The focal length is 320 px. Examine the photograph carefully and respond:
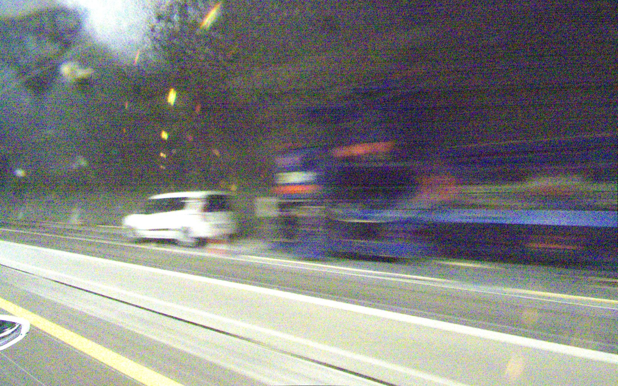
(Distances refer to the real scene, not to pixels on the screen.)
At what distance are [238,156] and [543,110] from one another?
1053 centimetres

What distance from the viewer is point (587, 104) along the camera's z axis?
736 cm

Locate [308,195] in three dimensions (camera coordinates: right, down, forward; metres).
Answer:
(-0.02, -0.09, 8.38)

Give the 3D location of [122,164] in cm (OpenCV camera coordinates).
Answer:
(-1080, -191, 1825)

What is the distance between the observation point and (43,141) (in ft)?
68.5

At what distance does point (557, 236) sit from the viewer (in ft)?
21.1

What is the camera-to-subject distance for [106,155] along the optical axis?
1856 centimetres

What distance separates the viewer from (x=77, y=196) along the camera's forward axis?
22221 mm

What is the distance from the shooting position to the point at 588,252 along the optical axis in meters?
6.77

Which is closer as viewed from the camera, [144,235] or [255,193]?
[144,235]

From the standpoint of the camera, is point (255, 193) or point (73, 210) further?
point (73, 210)

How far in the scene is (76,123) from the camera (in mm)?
17474

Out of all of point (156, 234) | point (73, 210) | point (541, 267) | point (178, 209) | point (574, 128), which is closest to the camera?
point (541, 267)

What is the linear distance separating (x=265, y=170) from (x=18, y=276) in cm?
823

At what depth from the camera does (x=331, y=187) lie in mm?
8643

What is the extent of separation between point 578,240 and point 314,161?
250 inches

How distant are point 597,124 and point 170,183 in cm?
1672

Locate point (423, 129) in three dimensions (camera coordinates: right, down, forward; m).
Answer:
(3.37, -1.98, 9.38)

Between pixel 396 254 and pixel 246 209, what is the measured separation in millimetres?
7906

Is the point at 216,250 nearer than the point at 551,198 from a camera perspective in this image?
No

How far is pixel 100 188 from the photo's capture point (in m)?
20.4

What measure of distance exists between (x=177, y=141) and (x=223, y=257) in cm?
837

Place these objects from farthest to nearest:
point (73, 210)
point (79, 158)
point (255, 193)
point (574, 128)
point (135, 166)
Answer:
1. point (73, 210)
2. point (79, 158)
3. point (135, 166)
4. point (255, 193)
5. point (574, 128)
